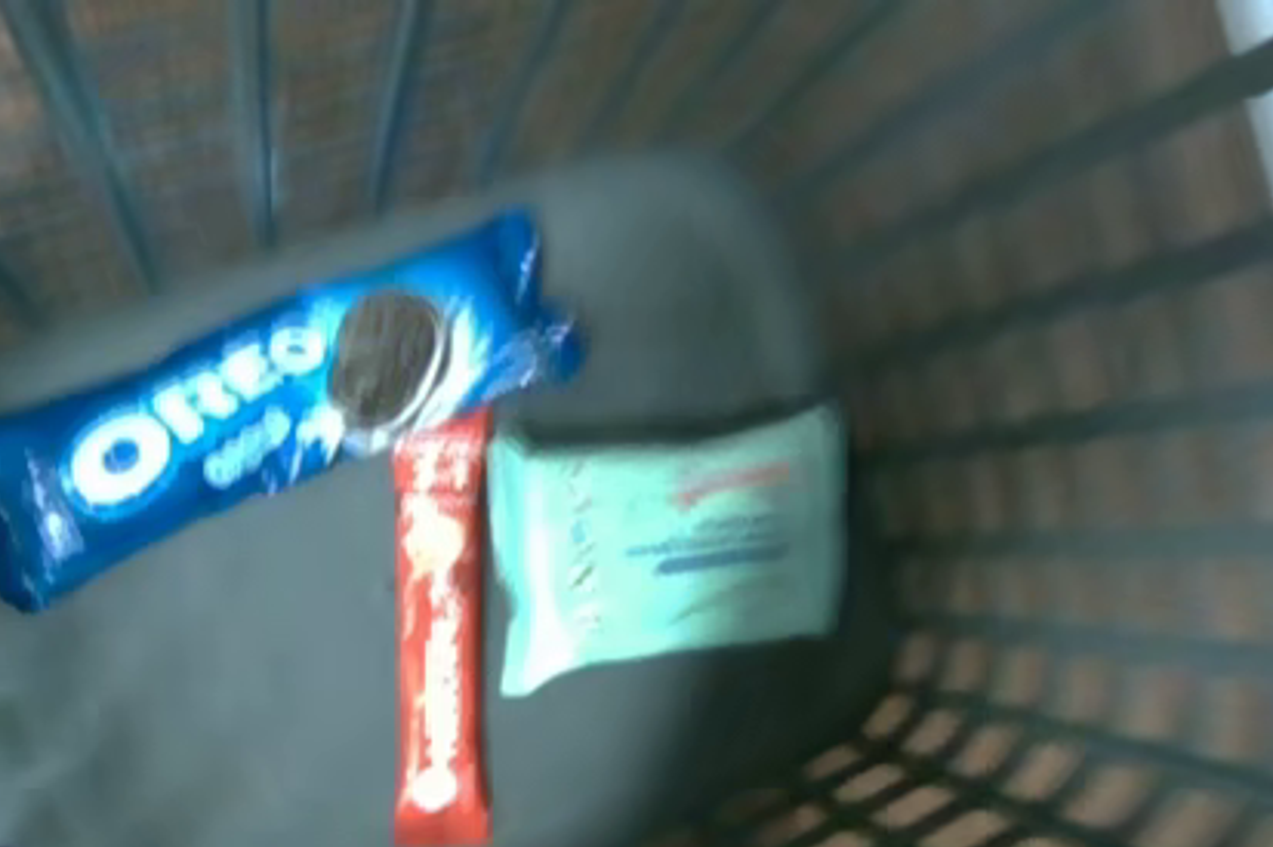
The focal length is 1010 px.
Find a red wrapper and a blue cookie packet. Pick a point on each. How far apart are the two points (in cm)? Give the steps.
Red wrapper: pixel (442, 457), depth ≈ 33.6 cm
Blue cookie packet: pixel (402, 343), depth ≈ 31.7 cm
Difference in the image plane ≈ 3.6 cm
Depth difference = 33.6 - 31.7 = 1.9 cm
Straight-line distance = √(difference in the image plane² + depth difference²) = √(3.6² + 1.9²) = 4.1 cm
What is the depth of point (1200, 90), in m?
0.216
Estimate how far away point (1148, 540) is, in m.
0.272
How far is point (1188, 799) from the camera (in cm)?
25.6
